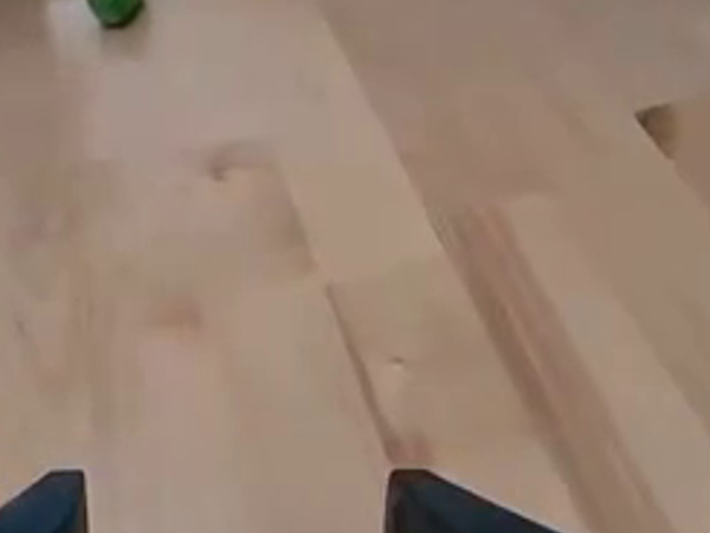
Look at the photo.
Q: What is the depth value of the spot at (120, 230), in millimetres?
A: About 383 mm
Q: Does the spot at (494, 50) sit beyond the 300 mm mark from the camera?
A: Yep
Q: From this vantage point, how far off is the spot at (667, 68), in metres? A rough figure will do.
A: About 0.44 m
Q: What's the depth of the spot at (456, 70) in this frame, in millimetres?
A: About 443 mm
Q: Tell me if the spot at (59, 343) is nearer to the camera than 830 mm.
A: Yep
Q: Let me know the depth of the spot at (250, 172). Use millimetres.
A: About 404 mm
